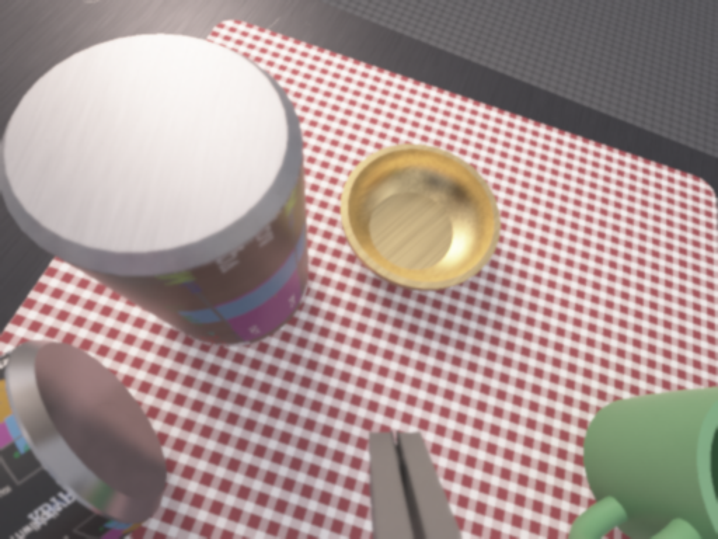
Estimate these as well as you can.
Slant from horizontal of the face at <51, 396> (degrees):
90
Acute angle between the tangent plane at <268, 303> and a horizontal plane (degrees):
90
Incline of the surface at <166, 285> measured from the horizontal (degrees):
90
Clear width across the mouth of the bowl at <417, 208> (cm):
8
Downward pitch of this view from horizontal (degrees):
69
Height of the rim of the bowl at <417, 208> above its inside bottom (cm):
2
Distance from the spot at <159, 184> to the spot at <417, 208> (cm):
15
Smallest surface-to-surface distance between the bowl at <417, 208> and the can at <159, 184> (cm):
2
